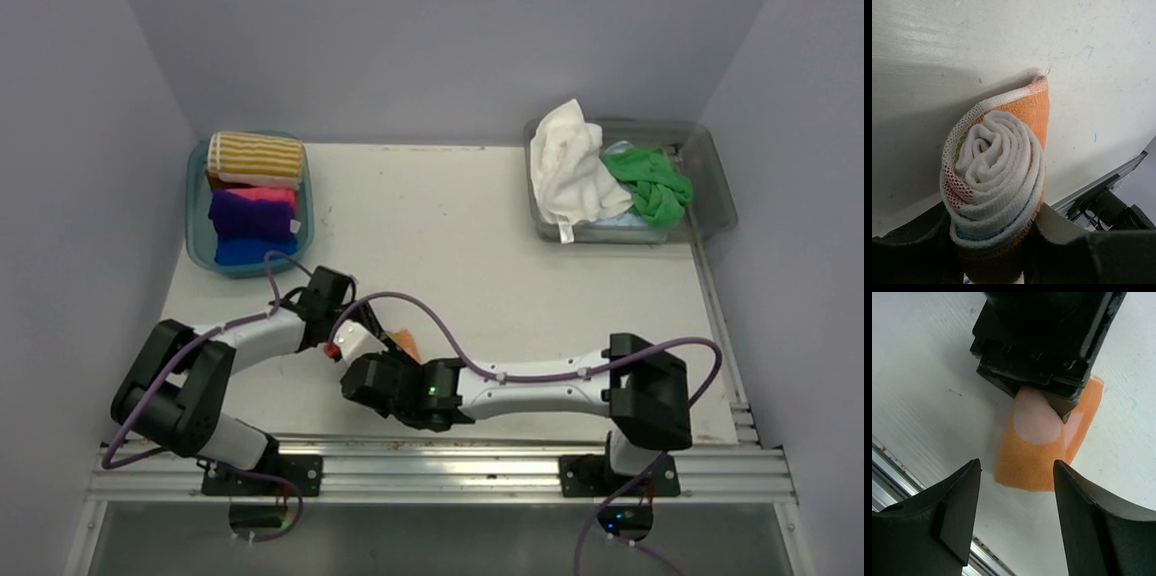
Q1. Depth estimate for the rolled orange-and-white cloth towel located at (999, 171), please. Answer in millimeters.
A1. The range from the camera to the rolled orange-and-white cloth towel located at (999, 171) is 88 mm.

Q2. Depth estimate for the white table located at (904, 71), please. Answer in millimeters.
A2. The range from the camera to the white table located at (904, 71) is 83 mm.

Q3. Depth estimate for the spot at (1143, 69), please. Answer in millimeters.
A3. The range from the camera to the spot at (1143, 69) is 245 mm.

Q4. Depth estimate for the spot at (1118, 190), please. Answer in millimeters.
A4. The range from the camera to the spot at (1118, 190) is 798 mm.

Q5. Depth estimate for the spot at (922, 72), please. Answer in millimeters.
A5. The range from the camera to the spot at (922, 72) is 88 mm.

